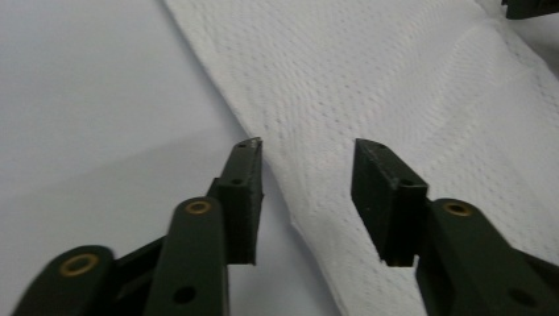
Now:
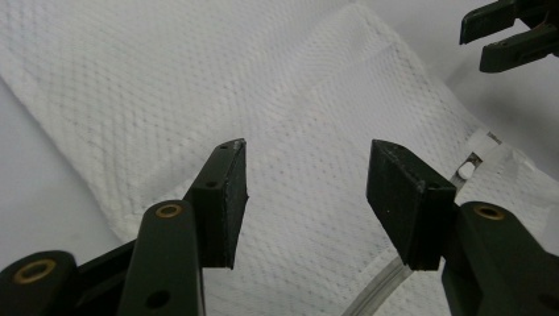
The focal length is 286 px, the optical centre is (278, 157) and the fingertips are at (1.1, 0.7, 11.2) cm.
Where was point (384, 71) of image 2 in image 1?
[527, 96]
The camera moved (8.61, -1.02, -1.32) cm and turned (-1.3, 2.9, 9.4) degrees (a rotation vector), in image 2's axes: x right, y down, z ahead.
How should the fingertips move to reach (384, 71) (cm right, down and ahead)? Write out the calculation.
Same point in image 1: (527, 96)
Lens distortion: small
Without the rotation = (527, 96) rotated by (1.3, -2.9, -9.4) degrees = (491, 54)
Shift in x = 491 - 384 = 107 px
Pixels from centre = 491 - 278 = 213 px
Depth = (focal length * move right - pixels from centre * move ahead) / shift = (286 * 8.61 - 213 * (-1.32)) / 107 = (2462.46 - (-281.16)) / 107 = 2743.62 / 107 = 25.6 cm
Right of the camera = (x - centre x) * depth / focal length = (384 - 278) * 25.6 / 286 = 9.5 cm
Down from the camera = (y - centre y) * depth / focal length = (71 - 157) * 25.6 / 286 = -7.7 cm
From the fingertips = (right, down, depth) - fingertips = (9.5, -7.7, 25.6) - (1.1, 0.7, 11.2) = (8.4, -8.4, 14.4) cm
Would the fingertips close on that exact spot? no
